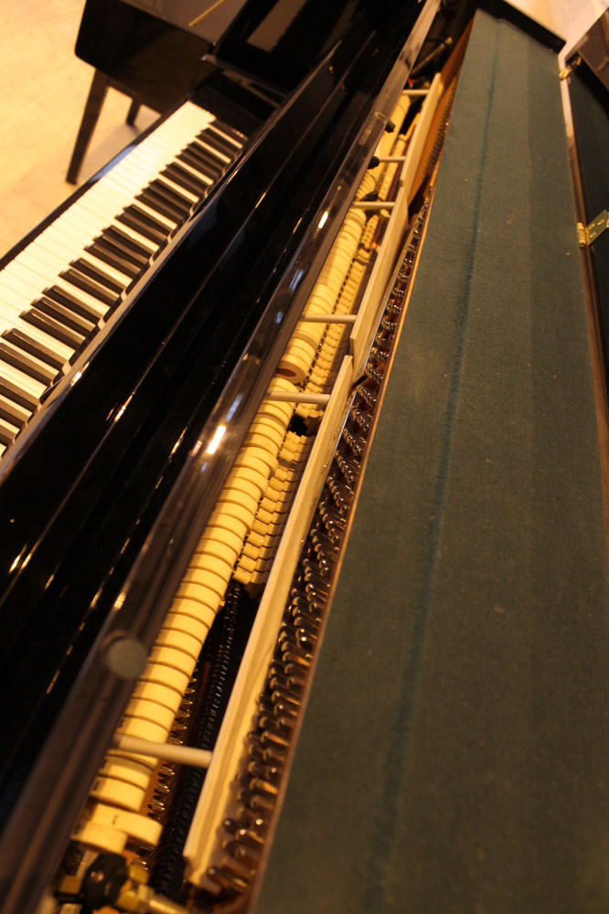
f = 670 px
estimated depth of the metal rod located at (164, 750): 58.3 cm
estimated depth of the surface at (279, 25): 121.2 cm
estimated depth of the black piano key located at (52, 327): 88.4 cm
estimated depth of the surface at (218, 148): 116.0 cm
estimated depth of the surface at (268, 736): 61.3 cm
estimated depth of the surface at (511, 476): 79.7 cm
measured distance the black piano key located at (52, 327) to the metal rod located at (164, 750): 56.4 cm
the surface at (218, 148) to the surface at (511, 476) dist: 77.6 cm
